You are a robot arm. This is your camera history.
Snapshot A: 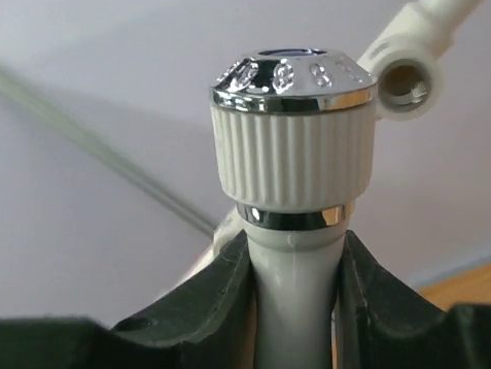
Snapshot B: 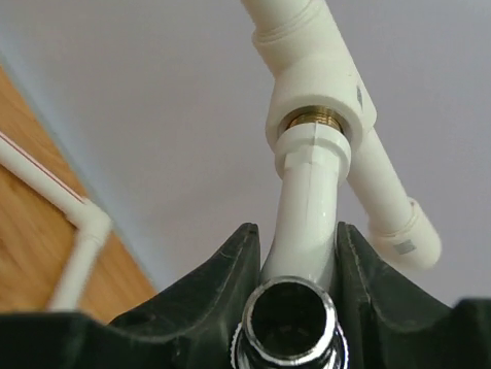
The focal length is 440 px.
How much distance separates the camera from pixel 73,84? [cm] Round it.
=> ~58 centimetres.
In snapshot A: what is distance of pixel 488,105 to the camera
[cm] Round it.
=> ~51 centimetres.
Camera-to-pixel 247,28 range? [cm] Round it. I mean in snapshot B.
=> ~51 centimetres.
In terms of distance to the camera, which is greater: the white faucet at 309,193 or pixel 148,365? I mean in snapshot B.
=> The white faucet at 309,193.
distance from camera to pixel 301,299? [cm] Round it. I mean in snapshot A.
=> ~11 centimetres.
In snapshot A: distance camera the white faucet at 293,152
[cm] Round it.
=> ~9 centimetres.
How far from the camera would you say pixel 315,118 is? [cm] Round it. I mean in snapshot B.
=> ~16 centimetres.
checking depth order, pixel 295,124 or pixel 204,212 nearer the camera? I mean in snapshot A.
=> Pixel 295,124.
